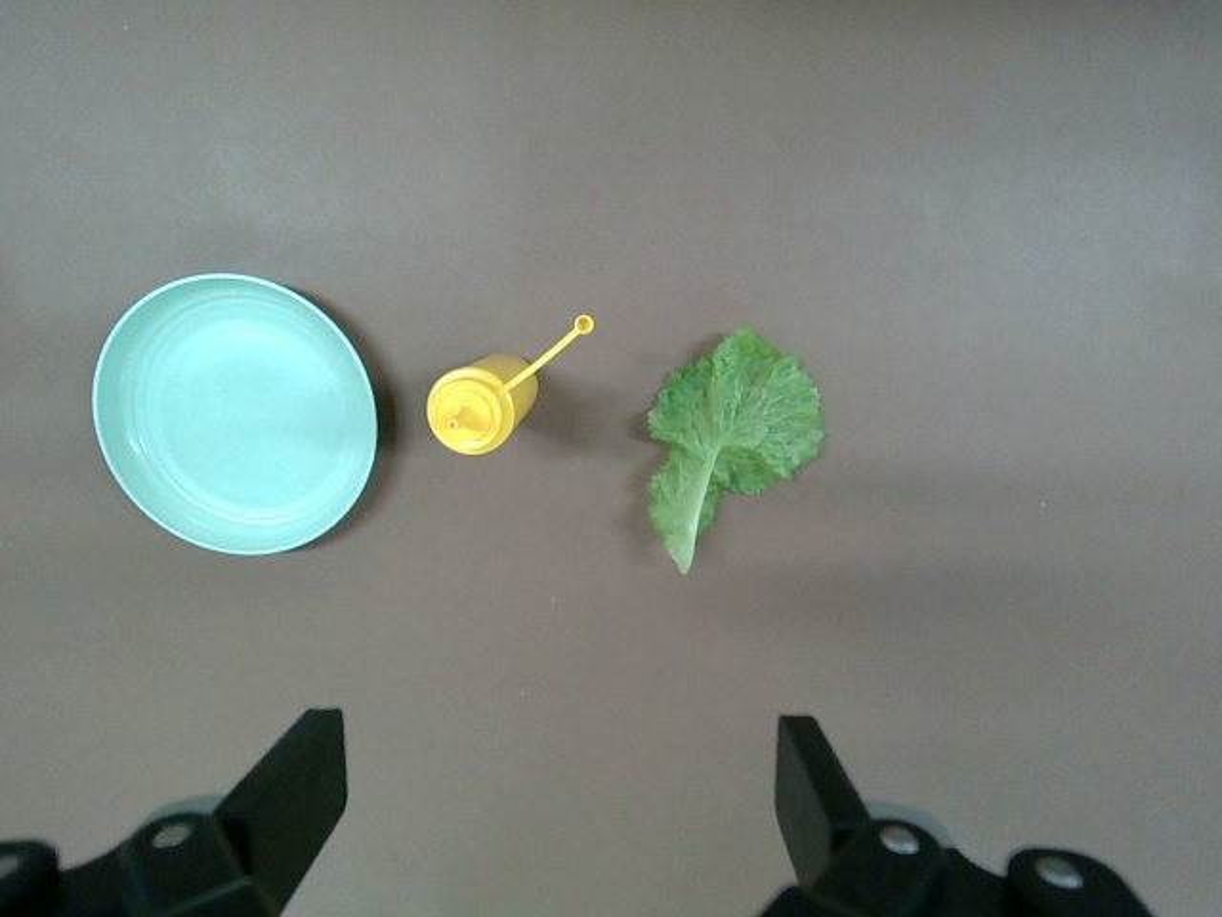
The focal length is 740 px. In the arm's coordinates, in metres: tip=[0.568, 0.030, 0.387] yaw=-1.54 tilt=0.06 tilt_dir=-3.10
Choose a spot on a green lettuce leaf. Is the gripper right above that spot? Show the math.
Green lettuce leaf: at (736, 415)
Spot straight below the gripper: (596, 450)
Error right in the picture ≈ 0.100 m
Error up in the picture ≈ 0.028 m
Picture right, in the arm's axes = (cos(yaw), sin(yaw)) = (cos(-1.54), sin(-1.54)) = (0.031, -1.000)
Picture up, in the arm's axes = (-sin(yaw), cos(yaw)) = (1.000, 0.031)
Move = error right * picture right + error up * picture up = 0.100 * (0.031, -1.000) + 0.028 * (1.000, 0.031) = (0.031, -0.099) m
Target = tip + move = (0.568, 0.030) + (0.031, -0.099) = (0.599, -0.069) m
Length of the move = sqrt(0.031^2 + (-0.099)^2) = 0.104 m
Lined up (within 0.02 m)? 0.104 >= 0.02, so no
